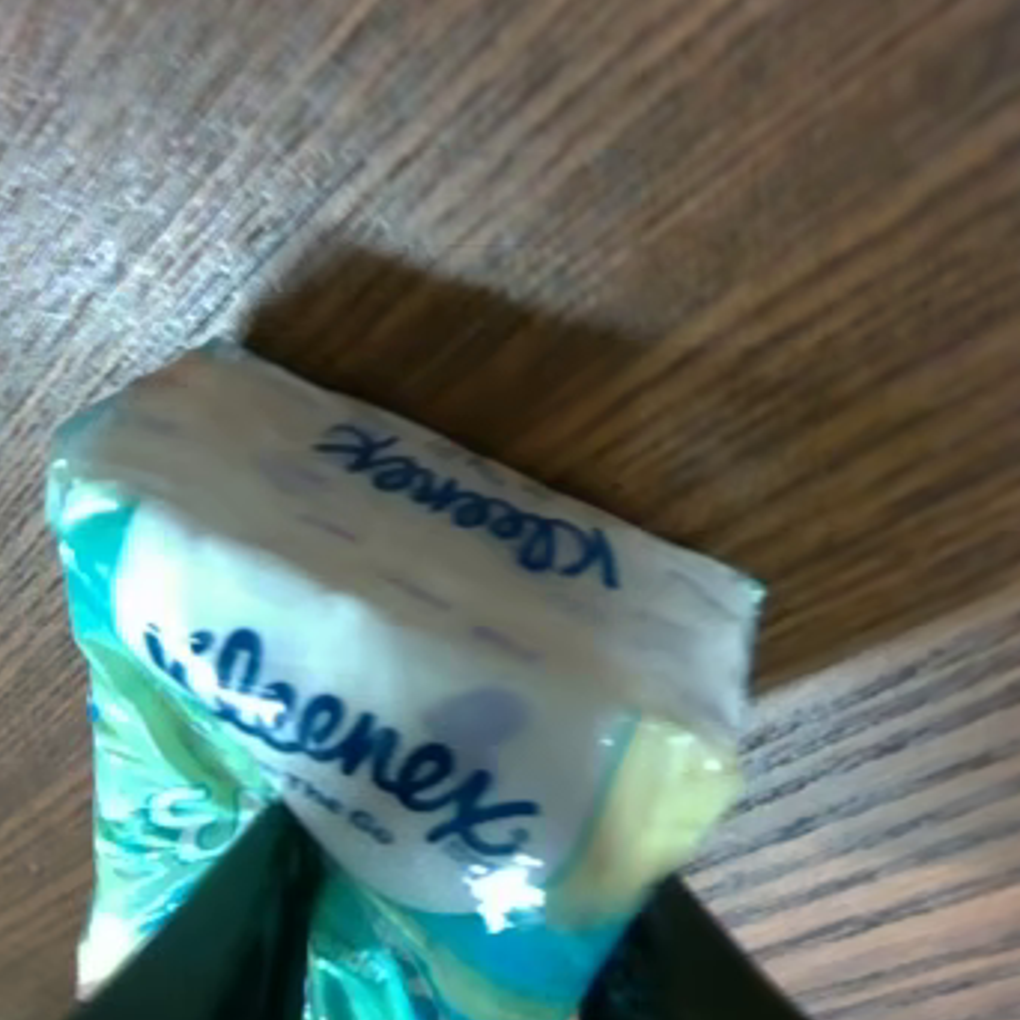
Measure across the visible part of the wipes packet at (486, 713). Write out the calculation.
Actual size ≈ 4.9 cm
Endpoints: (91, 663), (730, 744)
Apparent size = sqrt((730 - 91)^2 + (744 - 663)^2) = 644 px
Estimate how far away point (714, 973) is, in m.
0.06
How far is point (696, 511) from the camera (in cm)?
8.0
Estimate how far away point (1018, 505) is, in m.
0.07
